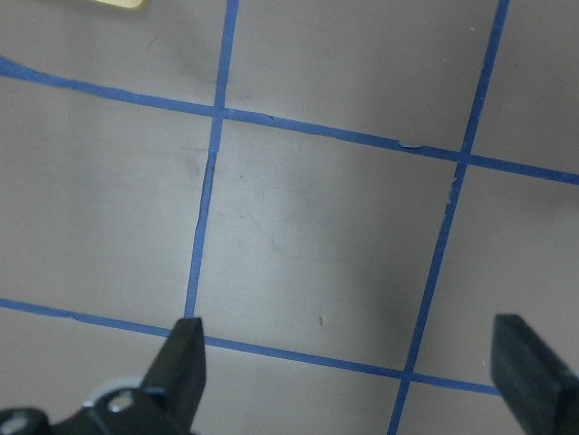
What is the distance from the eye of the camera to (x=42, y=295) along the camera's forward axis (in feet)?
1.69

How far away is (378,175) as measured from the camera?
0.46 m

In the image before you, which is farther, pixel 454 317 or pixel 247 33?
pixel 454 317

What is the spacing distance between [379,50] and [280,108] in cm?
10.5

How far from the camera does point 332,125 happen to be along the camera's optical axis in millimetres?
455

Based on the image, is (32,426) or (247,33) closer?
(32,426)

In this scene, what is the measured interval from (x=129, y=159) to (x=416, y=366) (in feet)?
1.19

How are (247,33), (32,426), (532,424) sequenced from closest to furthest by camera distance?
(32,426), (532,424), (247,33)

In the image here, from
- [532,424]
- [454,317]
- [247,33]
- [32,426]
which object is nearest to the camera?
[32,426]

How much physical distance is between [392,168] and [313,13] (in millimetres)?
160

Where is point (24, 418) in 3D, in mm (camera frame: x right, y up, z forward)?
(-52, -39, 97)

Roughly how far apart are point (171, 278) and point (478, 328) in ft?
1.06

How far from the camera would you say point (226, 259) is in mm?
492

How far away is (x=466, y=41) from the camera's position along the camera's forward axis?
42.9cm

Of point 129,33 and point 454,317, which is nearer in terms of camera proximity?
point 129,33

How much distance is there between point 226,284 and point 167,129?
0.542ft

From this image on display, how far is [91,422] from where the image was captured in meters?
0.10

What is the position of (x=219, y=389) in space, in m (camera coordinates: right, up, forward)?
(-0.076, -0.186, 0.529)

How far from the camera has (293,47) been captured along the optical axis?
440mm

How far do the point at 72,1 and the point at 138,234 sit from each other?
0.735ft

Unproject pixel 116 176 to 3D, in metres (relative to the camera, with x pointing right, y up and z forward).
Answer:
(-0.169, 0.040, 0.478)

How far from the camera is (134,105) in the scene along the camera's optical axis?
0.46 metres

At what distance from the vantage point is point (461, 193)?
0.46 m
